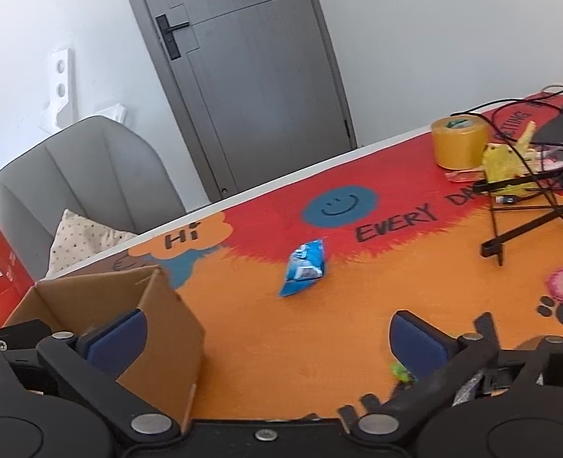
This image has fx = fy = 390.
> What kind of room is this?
An indoor room with white walls and a grey door
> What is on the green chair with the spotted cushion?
The chair is grey, not green; it holds the cushion
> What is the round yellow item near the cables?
A roll of tape
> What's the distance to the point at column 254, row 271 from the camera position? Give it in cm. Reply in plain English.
The picture puts the point at column 254, row 271 at a depth of 42.0 cm.
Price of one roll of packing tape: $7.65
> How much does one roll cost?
One roll of packing tape costs $7.65.
